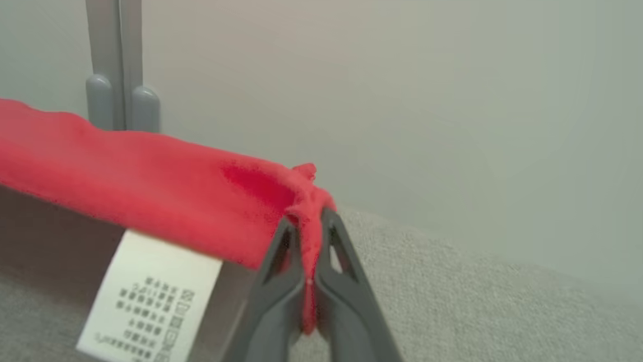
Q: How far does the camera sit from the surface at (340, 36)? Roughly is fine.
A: 19 inches
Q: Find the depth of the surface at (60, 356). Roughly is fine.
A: 6 inches
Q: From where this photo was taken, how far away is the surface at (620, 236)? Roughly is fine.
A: 24 inches
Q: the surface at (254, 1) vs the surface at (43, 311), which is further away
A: The surface at (254, 1)
